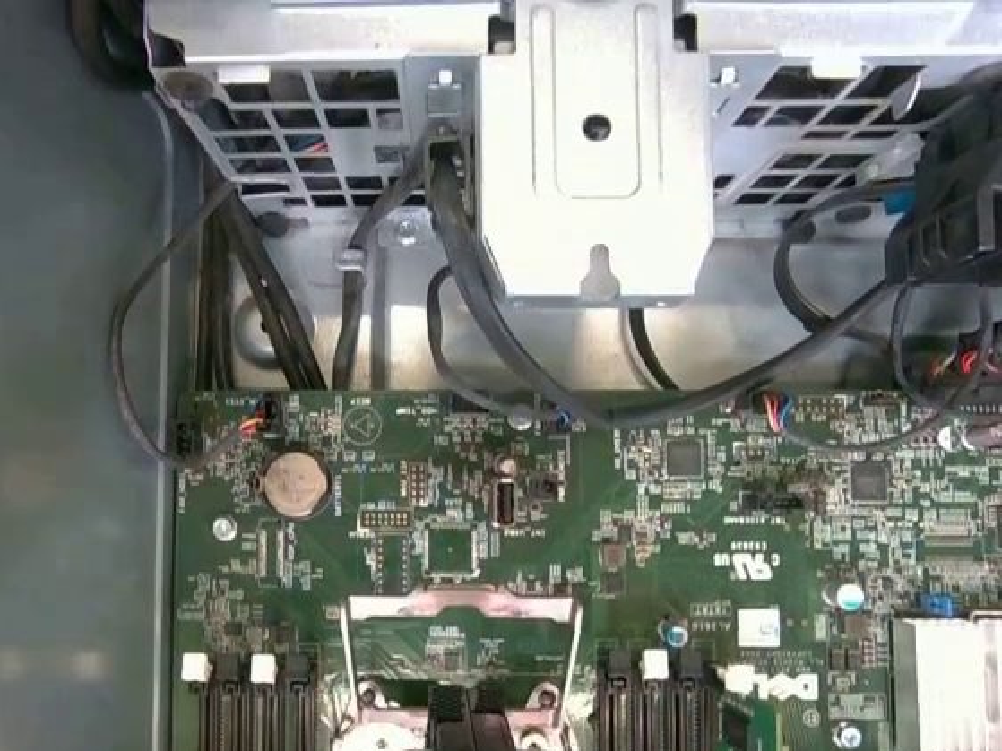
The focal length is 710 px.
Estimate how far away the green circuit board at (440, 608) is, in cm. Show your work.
Physical size: about 22.6 cm
Edges: (174, 594), (892, 633)
Apparent size = sqrt((892 - 174)^2 + (633 - 594)^2) = 719 px
Distance from the camera = focal length * physical size / apparent size = 710 * 22.6 / 719 = 22.3 cm
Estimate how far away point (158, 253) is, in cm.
20.4
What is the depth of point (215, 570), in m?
0.227
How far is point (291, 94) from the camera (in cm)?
16.8
